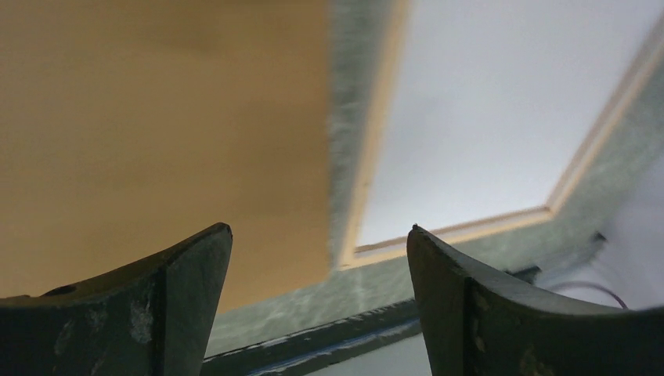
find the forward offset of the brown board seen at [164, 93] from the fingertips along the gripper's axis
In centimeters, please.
9.7
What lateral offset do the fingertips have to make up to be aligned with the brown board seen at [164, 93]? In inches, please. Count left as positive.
3.9
